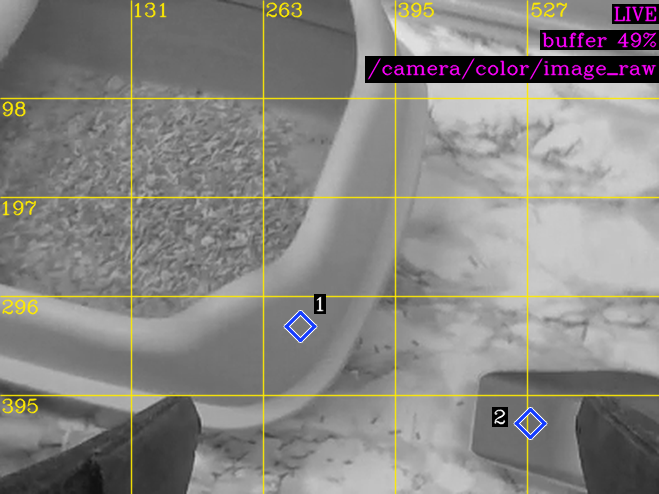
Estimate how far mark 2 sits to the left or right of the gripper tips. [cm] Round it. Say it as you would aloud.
Right eight centimetres.
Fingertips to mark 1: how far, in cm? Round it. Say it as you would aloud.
Eighteen centimetres.
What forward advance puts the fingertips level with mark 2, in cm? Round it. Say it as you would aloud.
Thirteen centimetres.
